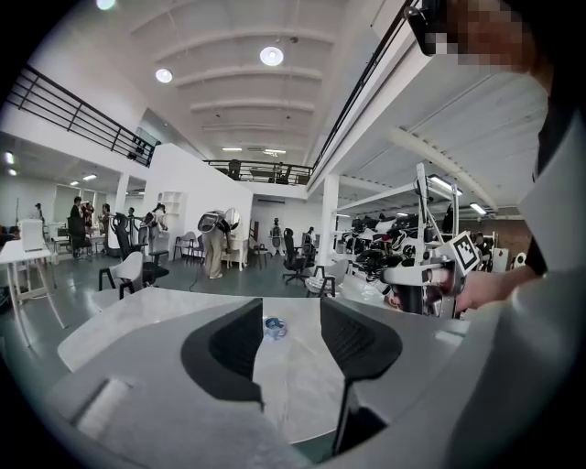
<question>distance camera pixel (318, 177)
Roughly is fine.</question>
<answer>Approx. 376 cm.</answer>
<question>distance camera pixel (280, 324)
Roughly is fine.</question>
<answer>Approx. 51 cm.</answer>
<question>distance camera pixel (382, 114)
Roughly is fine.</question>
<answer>Approx. 101 cm.</answer>
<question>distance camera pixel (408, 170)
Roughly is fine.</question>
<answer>Approx. 239 cm.</answer>
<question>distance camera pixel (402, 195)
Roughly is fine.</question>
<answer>Approx. 108 cm.</answer>
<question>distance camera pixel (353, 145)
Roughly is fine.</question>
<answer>Approx. 168 cm.</answer>
